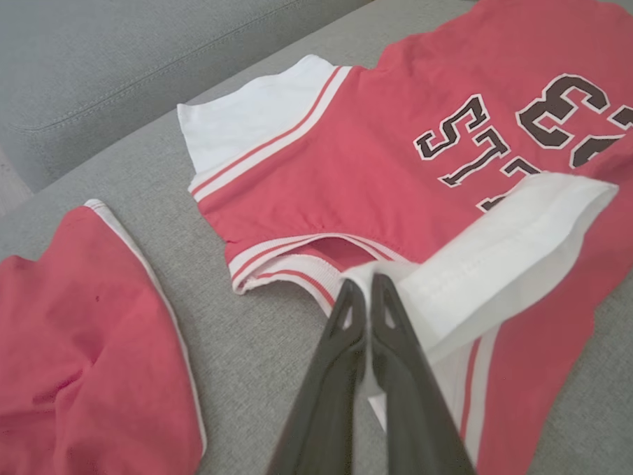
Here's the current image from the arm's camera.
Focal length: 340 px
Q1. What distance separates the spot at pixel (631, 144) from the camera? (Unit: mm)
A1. 189

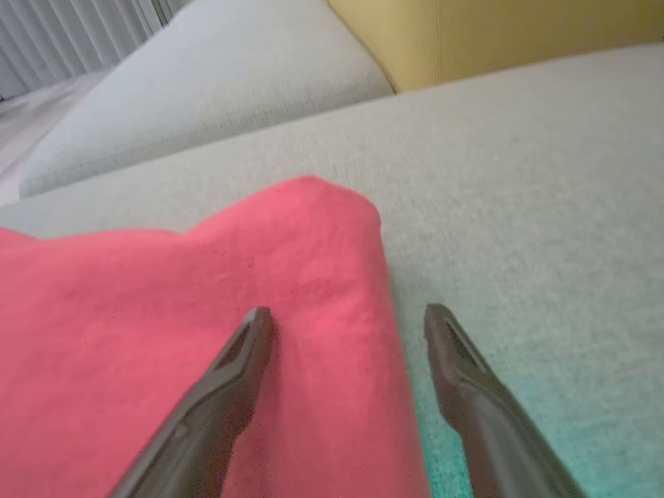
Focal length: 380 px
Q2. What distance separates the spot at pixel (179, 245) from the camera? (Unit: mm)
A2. 118

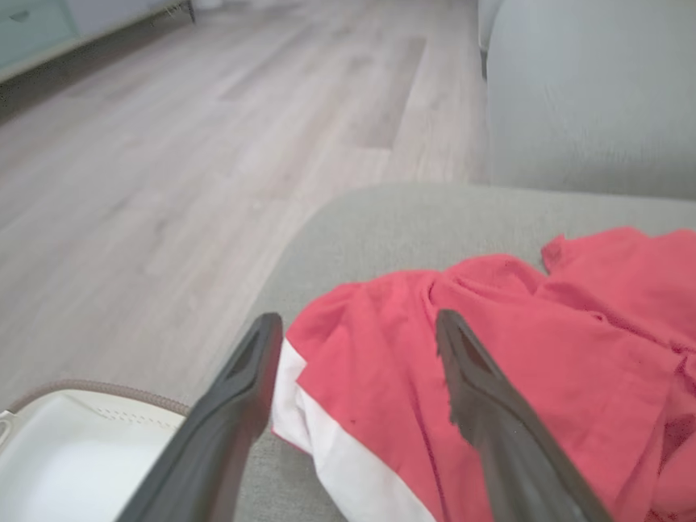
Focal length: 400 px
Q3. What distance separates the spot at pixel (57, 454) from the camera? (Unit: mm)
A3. 467

